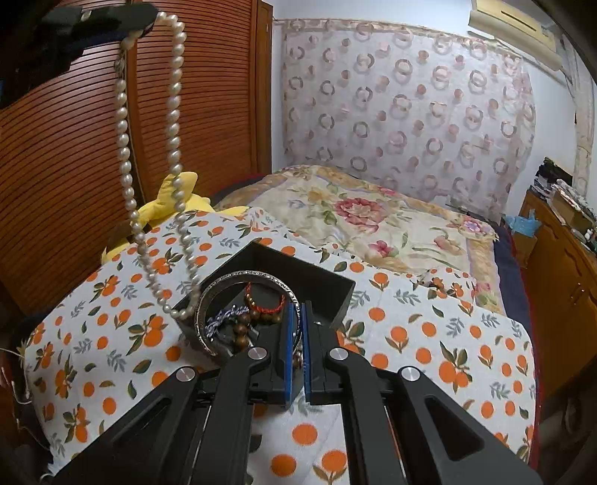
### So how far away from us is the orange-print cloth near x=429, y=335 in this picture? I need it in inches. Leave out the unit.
8.8

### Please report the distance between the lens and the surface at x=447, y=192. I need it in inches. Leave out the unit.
63.9

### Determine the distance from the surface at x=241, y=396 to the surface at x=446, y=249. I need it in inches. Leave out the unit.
39.9

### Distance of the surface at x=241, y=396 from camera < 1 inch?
no

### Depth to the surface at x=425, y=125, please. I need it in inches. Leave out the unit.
56.5

